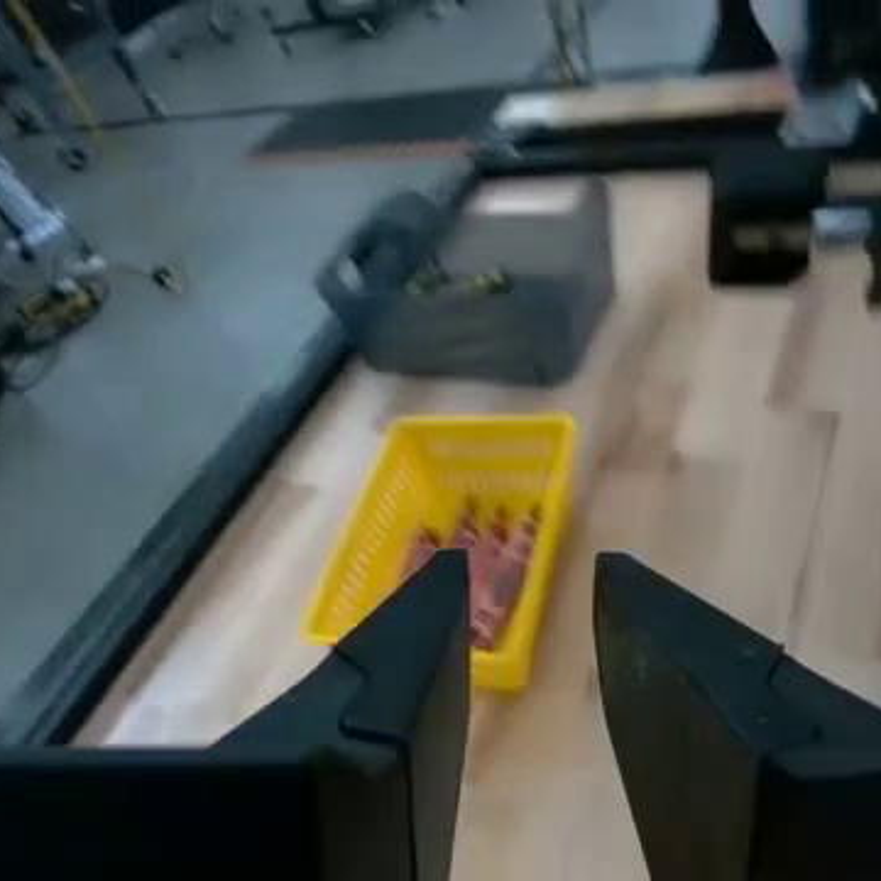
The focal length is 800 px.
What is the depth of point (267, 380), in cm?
219.3
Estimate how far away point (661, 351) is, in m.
0.540
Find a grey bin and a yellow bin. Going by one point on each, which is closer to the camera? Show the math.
Grey bin: at (512, 338), depth: about 51.9 cm
Yellow bin: at (495, 461), depth: about 47.0 cm
Compare the depths: 47.0 < 51.9
Closer: yellow bin
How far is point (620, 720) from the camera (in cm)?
9.2
